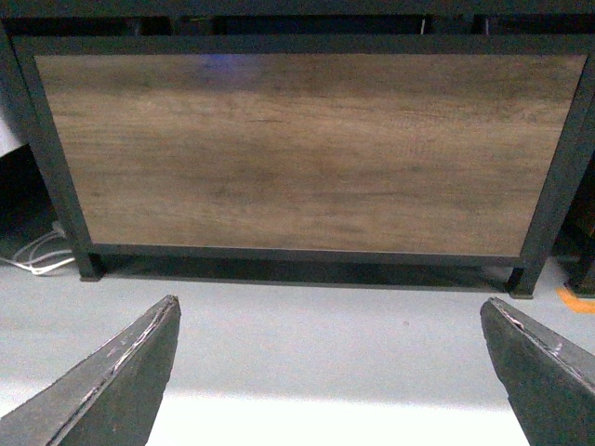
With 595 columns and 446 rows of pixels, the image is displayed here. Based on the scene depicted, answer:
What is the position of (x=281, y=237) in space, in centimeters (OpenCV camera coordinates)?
(-3.5, 2.1, 77.9)

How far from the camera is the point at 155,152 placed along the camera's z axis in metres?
0.692

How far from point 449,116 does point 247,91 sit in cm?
34.4

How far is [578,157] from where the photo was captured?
65.1 cm

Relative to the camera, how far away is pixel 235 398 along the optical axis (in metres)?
0.644

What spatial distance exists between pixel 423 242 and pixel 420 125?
0.249 meters

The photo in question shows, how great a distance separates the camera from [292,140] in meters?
0.662

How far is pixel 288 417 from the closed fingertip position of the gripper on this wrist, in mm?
592

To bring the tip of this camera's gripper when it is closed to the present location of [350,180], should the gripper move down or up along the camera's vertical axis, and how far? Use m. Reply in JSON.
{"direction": "up", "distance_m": 0.110}

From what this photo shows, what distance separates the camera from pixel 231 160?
2.263ft

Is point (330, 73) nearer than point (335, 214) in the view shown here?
Yes

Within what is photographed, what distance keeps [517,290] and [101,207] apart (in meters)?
0.925

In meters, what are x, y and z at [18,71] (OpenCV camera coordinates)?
(-0.479, -0.268, 0.628)

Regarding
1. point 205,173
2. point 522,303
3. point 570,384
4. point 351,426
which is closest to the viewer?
point 570,384

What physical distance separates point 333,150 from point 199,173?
0.846 ft

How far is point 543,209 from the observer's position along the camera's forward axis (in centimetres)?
70.7

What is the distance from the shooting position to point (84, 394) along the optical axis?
0.213ft

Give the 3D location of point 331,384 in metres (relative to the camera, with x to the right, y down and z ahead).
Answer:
(0.061, 0.284, 0.667)

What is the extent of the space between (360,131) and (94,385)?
628 mm

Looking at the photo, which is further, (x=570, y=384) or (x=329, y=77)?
(x=329, y=77)

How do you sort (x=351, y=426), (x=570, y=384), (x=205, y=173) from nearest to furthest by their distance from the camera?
1. (x=570, y=384)
2. (x=351, y=426)
3. (x=205, y=173)

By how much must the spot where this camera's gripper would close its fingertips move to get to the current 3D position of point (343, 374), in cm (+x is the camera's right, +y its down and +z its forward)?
(7.6, 25.0, 58.1)

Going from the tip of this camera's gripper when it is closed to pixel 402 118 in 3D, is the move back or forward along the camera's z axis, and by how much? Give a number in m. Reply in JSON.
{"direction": "forward", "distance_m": 0.530}

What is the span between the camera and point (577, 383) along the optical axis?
70mm

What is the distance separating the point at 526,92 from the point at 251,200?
0.513m

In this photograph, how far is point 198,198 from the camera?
73.9 cm
